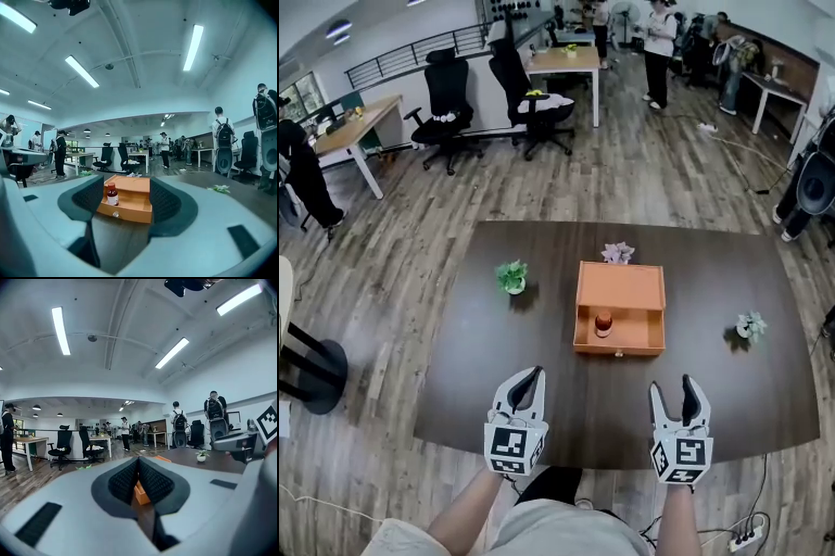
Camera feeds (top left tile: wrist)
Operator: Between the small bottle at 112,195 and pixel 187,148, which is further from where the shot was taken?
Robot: Pixel 187,148 is the farther one.
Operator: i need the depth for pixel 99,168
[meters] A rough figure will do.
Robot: Approximately 2.95 m.
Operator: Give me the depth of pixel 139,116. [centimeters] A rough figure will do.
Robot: Somewhere near 308 cm.
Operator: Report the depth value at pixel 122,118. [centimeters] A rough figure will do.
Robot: Depth: 314 cm.
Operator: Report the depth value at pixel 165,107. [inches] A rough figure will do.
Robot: Looks like 113 in.
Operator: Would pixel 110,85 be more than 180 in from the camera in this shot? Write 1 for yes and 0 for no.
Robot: 0
